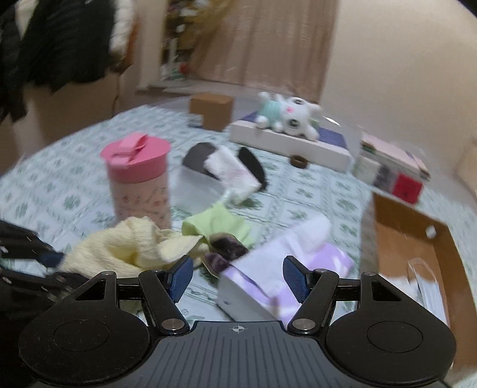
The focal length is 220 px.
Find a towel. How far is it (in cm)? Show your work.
Position in the image: (241, 184)
Edges: (222, 182), (243, 165)
Size in the image = sqrt((243 - 222)**2 + (182 - 165)**2) = 27 px
Actual size ~ 5.0 cm
Depth = focal length * actual size / size in the image = 220 * 5.0 / 27 = 40.7 cm
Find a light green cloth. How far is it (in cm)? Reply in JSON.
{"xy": [216, 220], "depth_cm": 31.5}
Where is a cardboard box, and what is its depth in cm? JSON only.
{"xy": [214, 108], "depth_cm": 67.2}
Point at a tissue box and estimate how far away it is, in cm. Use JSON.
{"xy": [241, 299], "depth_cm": 19.4}
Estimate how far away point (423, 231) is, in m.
0.355
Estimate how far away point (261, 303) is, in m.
0.176
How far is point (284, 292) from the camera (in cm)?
18.3
